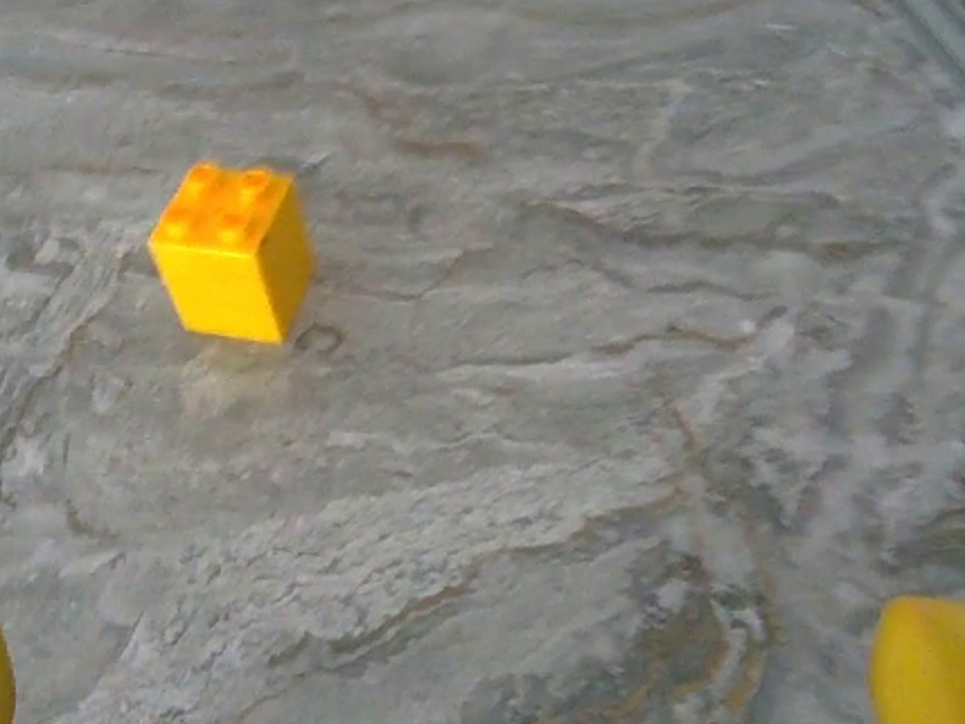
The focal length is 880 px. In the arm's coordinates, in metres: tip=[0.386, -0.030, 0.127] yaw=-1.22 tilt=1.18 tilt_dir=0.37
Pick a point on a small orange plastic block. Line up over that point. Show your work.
Small orange plastic block: pixel (231, 251)
Where the gripper would land: below the image
Error right in the image ≈ -0.058 m
Error up in the image ≈ 0.134 m
Image right, in the arm's axes = (cos(yaw), sin(yaw)) = (cos(-1.22), sin(-1.22)) = (0.344, -0.939)
Image up, in the arm's axes = (-sin(yaw), cos(yaw)) = (0.939, 0.344)
Move = error right × image right + error up × image up = -0.058 × (0.344, -0.939) + 0.134 × (0.939, 0.344) = (0.106, 0.101) m
Target = tip + move = (0.386, -0.030) + (0.106, 0.101) = (0.492, 0.071) m
Distance to move = √(0.106² + 0.101²) = 0.146 m
Already lined up (within 0.02 m)? 0.146 ≥ 0.02, so no
